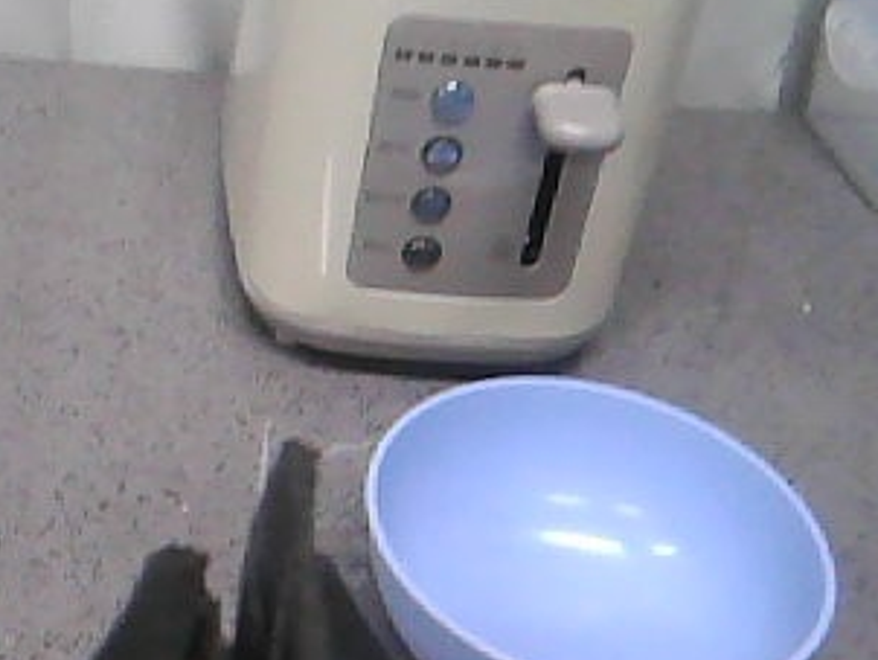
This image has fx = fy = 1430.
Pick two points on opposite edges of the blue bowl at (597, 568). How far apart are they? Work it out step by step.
Real size: about 13.1 cm
Opposite edges: (376, 566), (832, 566)
Size in pixels = 832 - 376 = 456 px
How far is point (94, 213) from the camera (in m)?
0.631
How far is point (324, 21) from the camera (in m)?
0.468
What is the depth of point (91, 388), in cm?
53.0
